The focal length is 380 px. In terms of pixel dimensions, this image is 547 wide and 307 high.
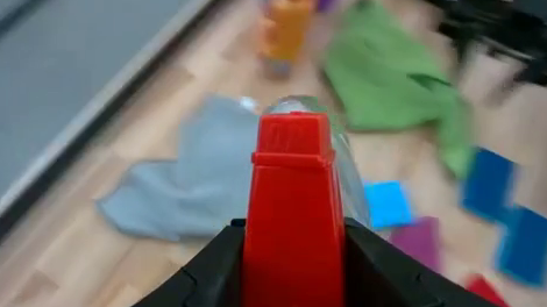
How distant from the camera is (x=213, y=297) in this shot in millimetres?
62

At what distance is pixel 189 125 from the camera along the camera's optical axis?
539 millimetres

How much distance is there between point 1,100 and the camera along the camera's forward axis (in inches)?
58.61

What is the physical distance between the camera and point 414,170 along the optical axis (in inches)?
22.82

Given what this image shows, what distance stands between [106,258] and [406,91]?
1.643ft

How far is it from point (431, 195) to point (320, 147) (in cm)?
53.0

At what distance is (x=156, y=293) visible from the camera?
2.50 inches

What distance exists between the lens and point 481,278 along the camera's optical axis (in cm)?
52.0

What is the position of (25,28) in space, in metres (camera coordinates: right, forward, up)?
(-1.109, 1.640, 0.558)

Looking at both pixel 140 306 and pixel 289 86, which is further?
pixel 289 86

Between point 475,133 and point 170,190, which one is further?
point 475,133

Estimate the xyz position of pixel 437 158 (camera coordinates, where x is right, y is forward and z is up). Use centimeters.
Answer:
(25.2, 59.4, -0.9)

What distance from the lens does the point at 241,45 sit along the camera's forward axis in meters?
0.629

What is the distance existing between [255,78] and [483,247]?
420 mm

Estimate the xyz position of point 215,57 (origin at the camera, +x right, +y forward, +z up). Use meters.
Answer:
(-0.094, 0.612, 0.155)

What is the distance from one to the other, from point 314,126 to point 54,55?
6.059 ft

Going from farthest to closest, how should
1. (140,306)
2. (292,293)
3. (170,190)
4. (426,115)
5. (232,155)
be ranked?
(426,115), (232,155), (170,190), (292,293), (140,306)

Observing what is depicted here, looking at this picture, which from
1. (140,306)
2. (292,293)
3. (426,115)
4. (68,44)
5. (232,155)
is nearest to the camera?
(140,306)

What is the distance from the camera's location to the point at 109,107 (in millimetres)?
533

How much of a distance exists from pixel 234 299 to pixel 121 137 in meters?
0.501

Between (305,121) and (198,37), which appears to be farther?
(198,37)

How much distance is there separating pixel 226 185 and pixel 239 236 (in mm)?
423

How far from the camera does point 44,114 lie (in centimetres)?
149.5
